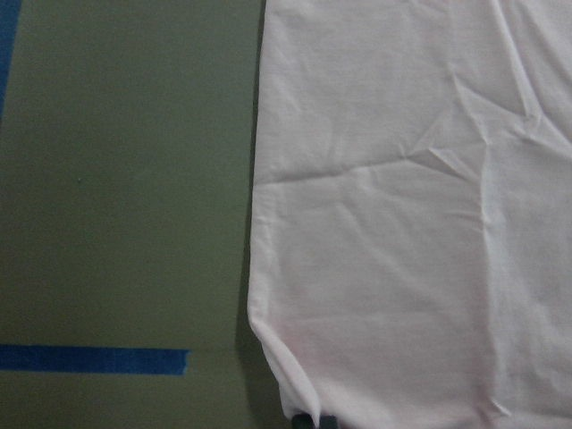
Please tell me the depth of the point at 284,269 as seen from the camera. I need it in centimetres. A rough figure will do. It's 18 cm away.
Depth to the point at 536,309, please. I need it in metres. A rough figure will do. It's roughly 0.18 m from the lens.
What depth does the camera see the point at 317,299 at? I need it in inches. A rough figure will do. Maybe 7 in.
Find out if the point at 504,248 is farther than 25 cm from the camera No
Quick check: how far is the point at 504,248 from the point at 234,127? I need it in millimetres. Around 133 mm, point to point.
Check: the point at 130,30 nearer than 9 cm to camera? No
